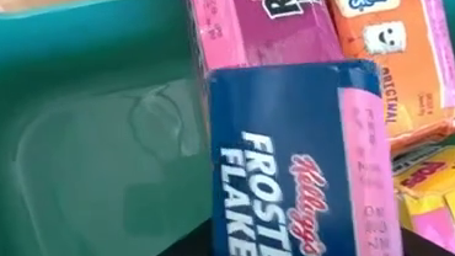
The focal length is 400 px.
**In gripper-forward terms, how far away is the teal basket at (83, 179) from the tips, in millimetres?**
About 117 millimetres

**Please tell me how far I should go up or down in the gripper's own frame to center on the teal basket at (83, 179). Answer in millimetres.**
Down by 33 millimetres

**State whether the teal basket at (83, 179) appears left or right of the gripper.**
Left

